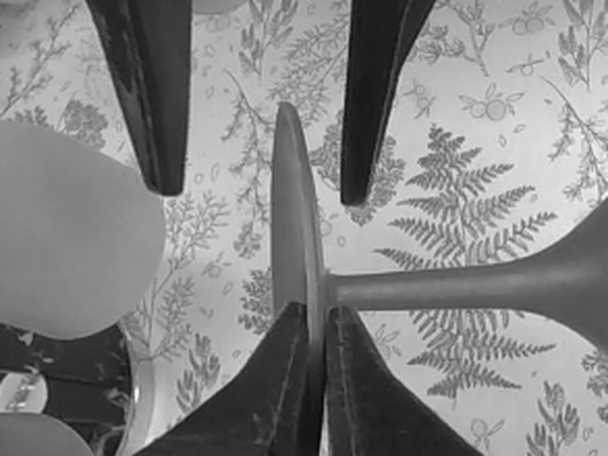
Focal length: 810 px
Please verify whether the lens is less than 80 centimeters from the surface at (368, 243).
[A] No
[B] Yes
B
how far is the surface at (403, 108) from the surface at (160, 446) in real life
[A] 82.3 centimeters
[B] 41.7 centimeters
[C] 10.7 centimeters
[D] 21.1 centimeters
B
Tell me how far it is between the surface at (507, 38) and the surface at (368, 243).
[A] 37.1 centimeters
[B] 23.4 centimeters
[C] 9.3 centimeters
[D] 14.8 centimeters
D
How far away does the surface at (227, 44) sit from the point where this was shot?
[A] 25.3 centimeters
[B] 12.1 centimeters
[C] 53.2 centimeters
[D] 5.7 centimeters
C
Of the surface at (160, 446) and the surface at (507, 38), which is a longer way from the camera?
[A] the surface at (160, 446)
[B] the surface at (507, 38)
B
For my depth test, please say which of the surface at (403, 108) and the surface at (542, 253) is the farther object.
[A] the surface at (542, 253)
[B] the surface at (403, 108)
B
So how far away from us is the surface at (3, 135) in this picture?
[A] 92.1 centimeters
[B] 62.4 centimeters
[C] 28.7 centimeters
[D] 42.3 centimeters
C
